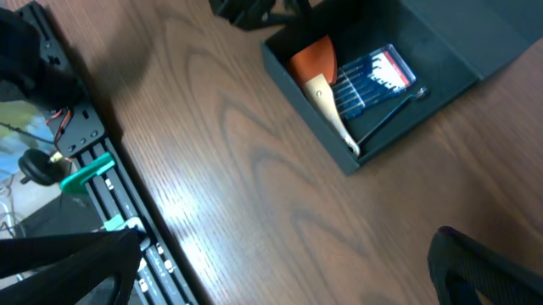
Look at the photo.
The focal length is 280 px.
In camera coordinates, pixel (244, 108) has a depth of 42 cm.
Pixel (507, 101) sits 39 cm from the camera.
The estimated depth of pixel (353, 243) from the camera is 36 cm.
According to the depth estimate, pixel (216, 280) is 36 cm from the camera.
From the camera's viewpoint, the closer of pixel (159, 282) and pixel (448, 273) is pixel (448, 273).
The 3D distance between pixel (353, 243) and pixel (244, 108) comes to 24 cm.
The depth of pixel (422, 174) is 37 cm.
